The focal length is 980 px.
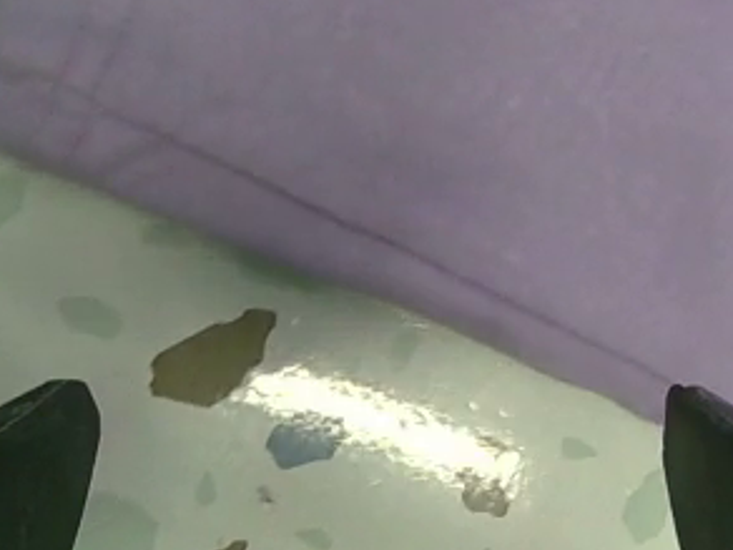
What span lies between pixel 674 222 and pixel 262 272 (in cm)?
8.8

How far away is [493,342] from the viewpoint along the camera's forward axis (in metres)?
0.20

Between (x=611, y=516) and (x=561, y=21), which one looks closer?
(x=561, y=21)

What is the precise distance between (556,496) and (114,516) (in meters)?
0.09

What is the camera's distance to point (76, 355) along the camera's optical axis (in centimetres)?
18.3

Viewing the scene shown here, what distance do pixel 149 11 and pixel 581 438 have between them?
0.12 metres

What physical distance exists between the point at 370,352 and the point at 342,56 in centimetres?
5.8

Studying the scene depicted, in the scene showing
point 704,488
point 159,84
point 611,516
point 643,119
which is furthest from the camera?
point 611,516

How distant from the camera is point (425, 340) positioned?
0.20m

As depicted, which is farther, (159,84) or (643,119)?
(643,119)

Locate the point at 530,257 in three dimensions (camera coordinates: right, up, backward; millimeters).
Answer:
(34, 4, -200)

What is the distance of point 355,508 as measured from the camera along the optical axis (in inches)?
8.04

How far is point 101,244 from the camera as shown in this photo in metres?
0.18

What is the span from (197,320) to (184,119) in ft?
0.12

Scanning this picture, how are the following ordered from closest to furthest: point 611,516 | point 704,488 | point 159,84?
point 704,488 → point 159,84 → point 611,516

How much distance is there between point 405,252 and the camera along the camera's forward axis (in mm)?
193

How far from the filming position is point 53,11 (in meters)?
0.17

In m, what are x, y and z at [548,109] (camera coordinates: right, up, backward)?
(0.036, 0.033, -0.193)

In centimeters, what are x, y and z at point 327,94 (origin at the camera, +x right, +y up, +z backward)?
(-0.7, 3.4, -18.2)

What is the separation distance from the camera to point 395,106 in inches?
7.32

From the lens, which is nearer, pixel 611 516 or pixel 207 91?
pixel 207 91

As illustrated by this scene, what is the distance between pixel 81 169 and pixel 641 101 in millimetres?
110

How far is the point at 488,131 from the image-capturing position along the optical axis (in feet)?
0.63
